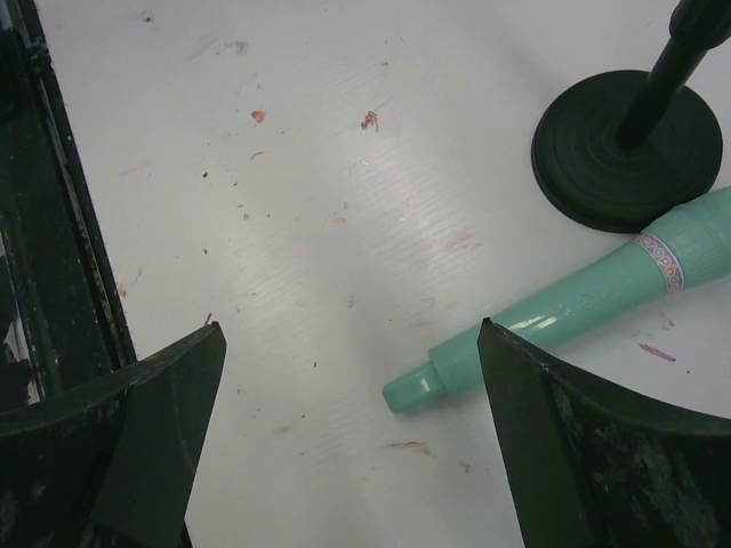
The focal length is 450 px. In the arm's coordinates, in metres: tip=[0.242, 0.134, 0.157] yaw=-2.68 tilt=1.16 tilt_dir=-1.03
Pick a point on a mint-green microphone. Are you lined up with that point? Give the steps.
Mint-green microphone: at (681, 251)
Going straight down, the gripper lands at: (402, 368)
Error right in the picture ≈ 0.155 m
Error up in the picture ≈ 0.053 m
Picture right, in the arm's axes = (cos(yaw), sin(yaw)) = (cos(-2.68), sin(-2.68)) = (-0.895, -0.445)
Picture up, in the arm's axes = (-sin(yaw), cos(yaw)) = (0.445, -0.895)
Move = error right × picture right + error up × picture up = 0.155 × (-0.895, -0.445) + 0.053 × (0.445, -0.895) = (-0.115, -0.116) m
Target = tip + move = (0.242, 0.134) + (-0.115, -0.116) = (0.127, 0.018) m
Distance to move = √((-0.115)² + (-0.116)²) = 0.163 m
Lined up (within 0.02 m)? 0.163 ≥ 0.02, so no
